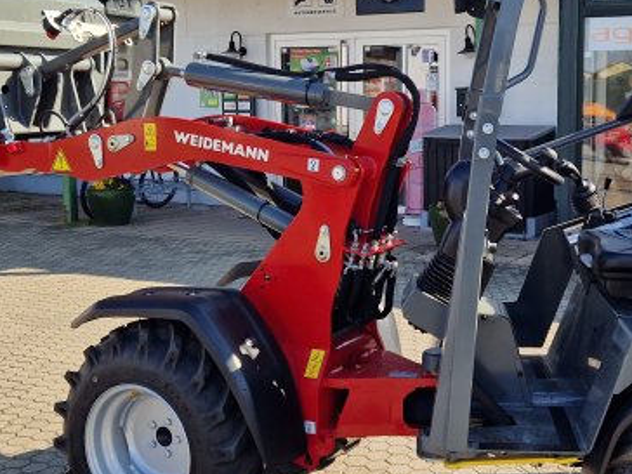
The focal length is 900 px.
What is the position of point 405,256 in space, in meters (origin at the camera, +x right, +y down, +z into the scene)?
(0.88, 0.18, 8.83)

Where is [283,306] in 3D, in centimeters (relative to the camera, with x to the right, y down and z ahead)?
(-12, 27, 361)

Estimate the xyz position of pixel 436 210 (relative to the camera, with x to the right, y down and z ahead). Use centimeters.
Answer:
(119, -26, 884)

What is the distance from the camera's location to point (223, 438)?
3390 millimetres

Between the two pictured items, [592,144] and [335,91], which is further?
[592,144]

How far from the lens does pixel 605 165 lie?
890 cm

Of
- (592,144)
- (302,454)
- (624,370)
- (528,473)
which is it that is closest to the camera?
(624,370)

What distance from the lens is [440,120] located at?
10.7 m

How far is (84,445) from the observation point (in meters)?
3.68

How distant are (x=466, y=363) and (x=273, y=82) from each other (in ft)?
4.42

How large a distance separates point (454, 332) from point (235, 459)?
938 millimetres

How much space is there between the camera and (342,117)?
9.06 metres

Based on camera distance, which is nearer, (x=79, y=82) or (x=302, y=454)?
(x=302, y=454)

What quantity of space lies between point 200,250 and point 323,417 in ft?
20.6

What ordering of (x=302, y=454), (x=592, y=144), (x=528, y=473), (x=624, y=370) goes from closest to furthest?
1. (x=624, y=370)
2. (x=302, y=454)
3. (x=528, y=473)
4. (x=592, y=144)

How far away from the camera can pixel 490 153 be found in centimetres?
301

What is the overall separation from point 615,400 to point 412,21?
8271mm

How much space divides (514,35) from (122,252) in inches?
289

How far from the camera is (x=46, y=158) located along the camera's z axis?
12.7ft

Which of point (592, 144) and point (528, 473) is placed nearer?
point (528, 473)

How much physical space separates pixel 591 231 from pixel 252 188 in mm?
1425

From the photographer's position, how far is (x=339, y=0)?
37.2 ft

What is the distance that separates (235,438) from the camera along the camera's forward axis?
11.1 ft
